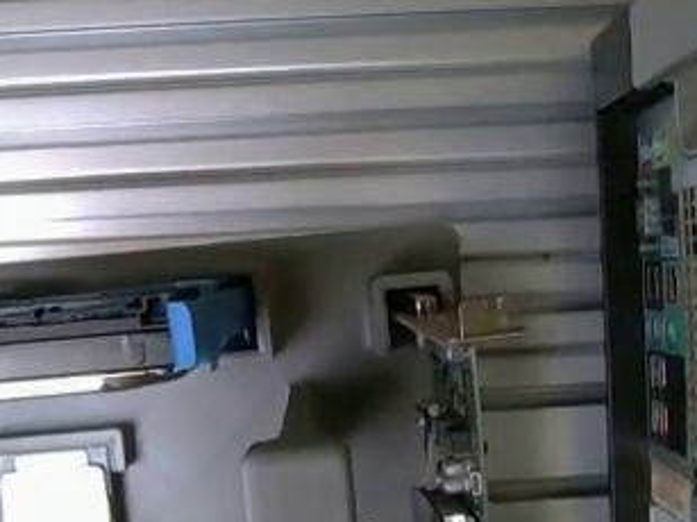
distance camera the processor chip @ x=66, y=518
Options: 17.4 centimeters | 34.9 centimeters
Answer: 34.9 centimeters
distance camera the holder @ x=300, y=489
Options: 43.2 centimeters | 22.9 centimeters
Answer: 22.9 centimeters
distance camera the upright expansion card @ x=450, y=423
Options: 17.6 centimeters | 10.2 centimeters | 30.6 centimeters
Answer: 30.6 centimeters
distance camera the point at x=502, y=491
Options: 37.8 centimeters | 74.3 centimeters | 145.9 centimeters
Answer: 37.8 centimeters
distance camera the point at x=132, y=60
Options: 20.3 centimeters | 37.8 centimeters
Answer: 37.8 centimeters
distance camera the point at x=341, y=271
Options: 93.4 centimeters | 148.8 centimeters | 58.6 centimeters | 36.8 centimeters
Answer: 36.8 centimeters
